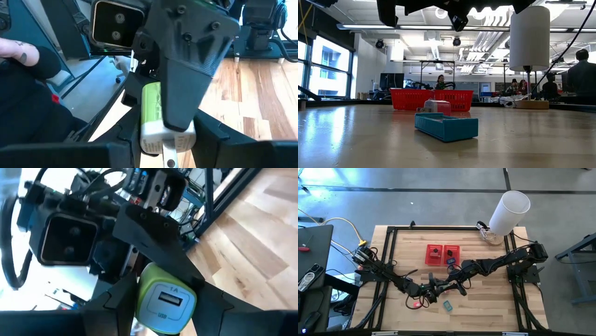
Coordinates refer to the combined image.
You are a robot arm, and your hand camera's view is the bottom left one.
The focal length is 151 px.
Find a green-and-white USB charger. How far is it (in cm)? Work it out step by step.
Position in the image: (166, 303)
Opposite edges: (139, 287), (188, 320)
Size in pixels = √((188 - 139)² + (320 - 287)²) = 59 px
Real size ≈ 3.1 cm
Depth = focal length × real size / size in pixels = 151 × 3.1 / 59 = 7.9 cm
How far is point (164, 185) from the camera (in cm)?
14.4
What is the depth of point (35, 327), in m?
0.036
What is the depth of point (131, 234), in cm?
11.5
